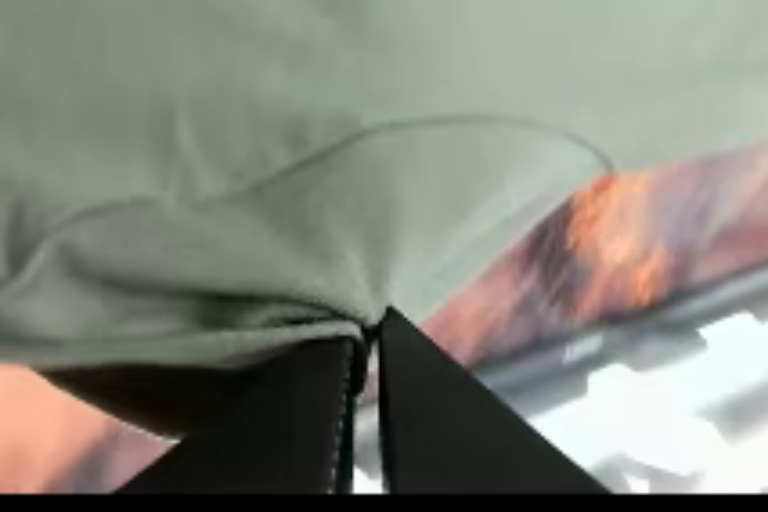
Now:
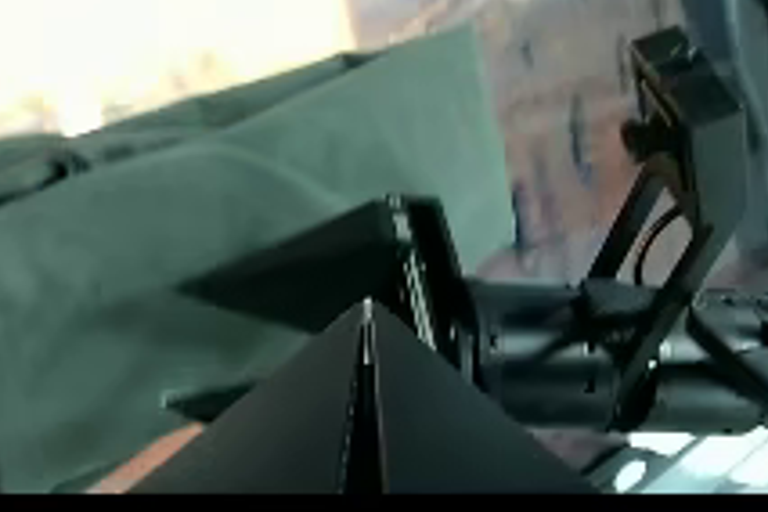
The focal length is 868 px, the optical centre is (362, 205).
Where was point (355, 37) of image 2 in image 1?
out of view
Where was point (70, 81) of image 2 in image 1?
out of view
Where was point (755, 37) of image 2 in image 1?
out of view
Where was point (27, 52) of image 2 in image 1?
out of view
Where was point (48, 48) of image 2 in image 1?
out of view
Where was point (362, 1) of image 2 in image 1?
out of view
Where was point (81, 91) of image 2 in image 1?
out of view
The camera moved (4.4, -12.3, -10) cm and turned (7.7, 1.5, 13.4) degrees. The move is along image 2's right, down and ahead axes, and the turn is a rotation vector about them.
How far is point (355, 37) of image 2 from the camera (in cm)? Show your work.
Same point in image 1: out of view, so can't triangulate
Estimated depth ≈ 46.7 cm
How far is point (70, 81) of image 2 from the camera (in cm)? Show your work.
Same point in image 1: out of view, so can't triangulate
Estimated depth ≈ 38.1 cm
